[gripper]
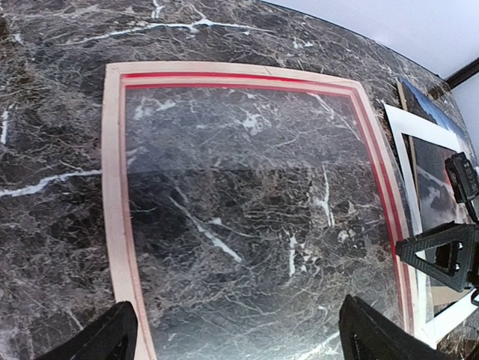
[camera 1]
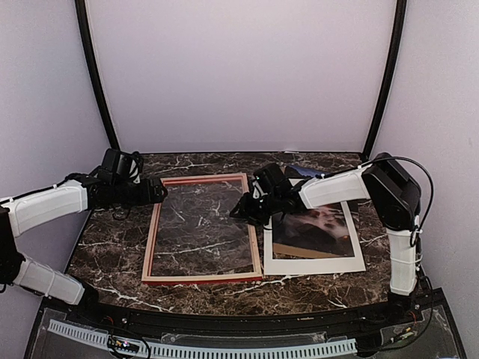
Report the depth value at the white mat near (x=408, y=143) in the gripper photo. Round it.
35 centimeters
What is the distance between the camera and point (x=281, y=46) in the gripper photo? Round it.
32 centimeters
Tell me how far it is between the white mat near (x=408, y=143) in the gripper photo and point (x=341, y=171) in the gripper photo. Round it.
18 centimeters
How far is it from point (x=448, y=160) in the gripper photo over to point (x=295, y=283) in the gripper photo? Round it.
22 centimeters
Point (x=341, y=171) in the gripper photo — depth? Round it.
29 centimeters
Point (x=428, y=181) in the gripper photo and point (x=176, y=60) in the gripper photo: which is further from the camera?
Point (x=428, y=181) in the gripper photo
